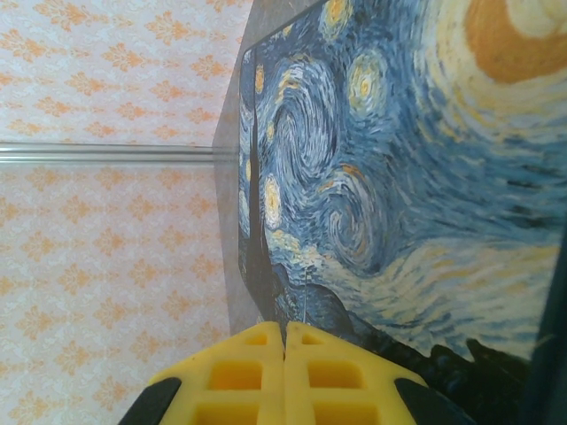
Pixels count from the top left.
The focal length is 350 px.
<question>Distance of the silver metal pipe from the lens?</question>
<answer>67 cm.</answer>
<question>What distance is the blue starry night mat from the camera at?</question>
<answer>7 cm.</answer>
